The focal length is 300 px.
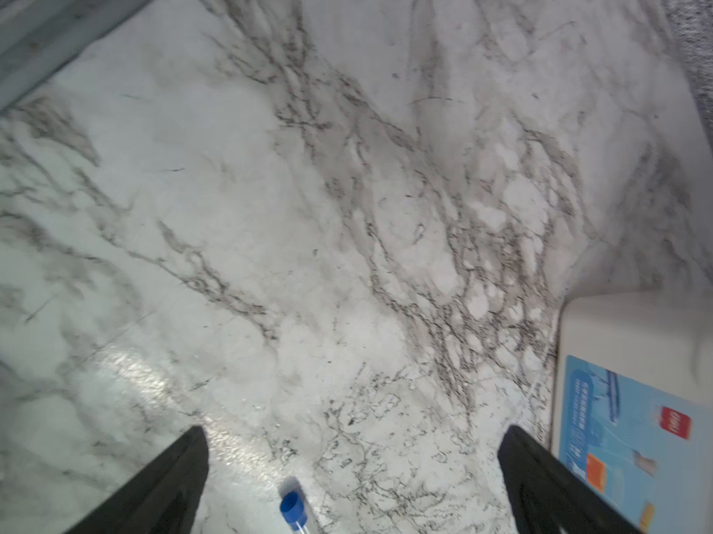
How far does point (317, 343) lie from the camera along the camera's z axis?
0.218 m

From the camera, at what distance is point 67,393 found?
0.171 m

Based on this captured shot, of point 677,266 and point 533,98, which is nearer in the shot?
point 533,98

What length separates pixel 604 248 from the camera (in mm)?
308

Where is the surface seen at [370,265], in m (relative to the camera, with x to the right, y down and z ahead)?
(0.010, 0.000, 0.227)

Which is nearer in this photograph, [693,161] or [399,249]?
[399,249]

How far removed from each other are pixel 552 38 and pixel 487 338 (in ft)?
0.827

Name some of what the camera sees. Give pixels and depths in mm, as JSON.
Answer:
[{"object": "tube", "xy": [292, 507], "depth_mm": 208}]

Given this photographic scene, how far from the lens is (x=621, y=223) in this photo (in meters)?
0.314

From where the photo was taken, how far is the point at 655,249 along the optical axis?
1.101ft

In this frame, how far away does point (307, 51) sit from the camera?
201 mm

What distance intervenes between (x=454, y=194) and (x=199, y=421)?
24.5 cm

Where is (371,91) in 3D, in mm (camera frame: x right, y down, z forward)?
(11, -118, 217)

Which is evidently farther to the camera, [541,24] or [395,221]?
[541,24]

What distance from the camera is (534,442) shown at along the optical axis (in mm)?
84

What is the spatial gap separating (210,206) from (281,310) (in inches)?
3.09

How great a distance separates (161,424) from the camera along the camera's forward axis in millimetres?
189

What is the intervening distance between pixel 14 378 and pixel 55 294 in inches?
1.90
